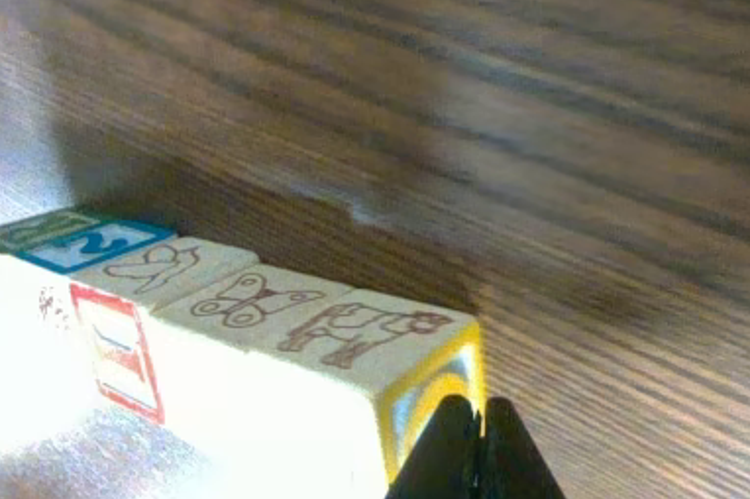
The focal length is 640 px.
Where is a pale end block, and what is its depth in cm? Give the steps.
Pixel: (136, 283)
Endpoints: (96, 382), (180, 238)
Size in pixels = √((180 − 96)² + (382 − 238)²) = 167 px
True size ≈ 3.7 cm
Distance = focal length × true size / size in pixels = 640 × 3.7 / 167 = 14.2 cm
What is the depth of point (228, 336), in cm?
11.2
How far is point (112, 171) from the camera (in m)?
0.180
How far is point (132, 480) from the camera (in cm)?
23.3
